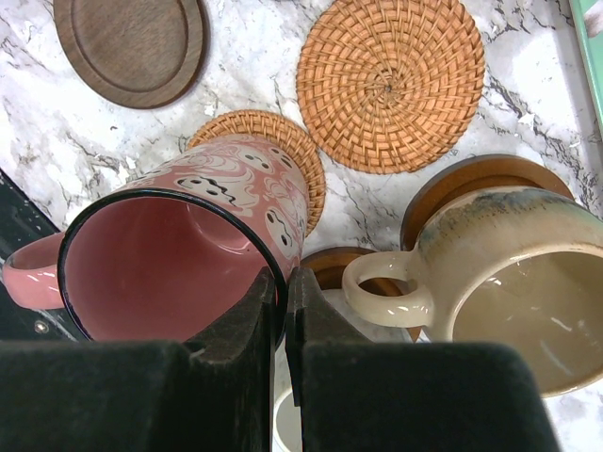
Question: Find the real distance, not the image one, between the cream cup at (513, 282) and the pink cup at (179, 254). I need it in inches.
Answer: 8.2 inches

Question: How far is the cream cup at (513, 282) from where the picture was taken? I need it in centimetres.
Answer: 23.8 centimetres

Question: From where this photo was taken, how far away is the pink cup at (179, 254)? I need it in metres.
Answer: 0.199 metres

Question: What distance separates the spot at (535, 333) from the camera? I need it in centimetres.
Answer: 20.9 centimetres

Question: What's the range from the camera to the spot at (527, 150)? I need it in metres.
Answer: 0.227 metres

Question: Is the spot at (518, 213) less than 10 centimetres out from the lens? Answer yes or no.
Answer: no

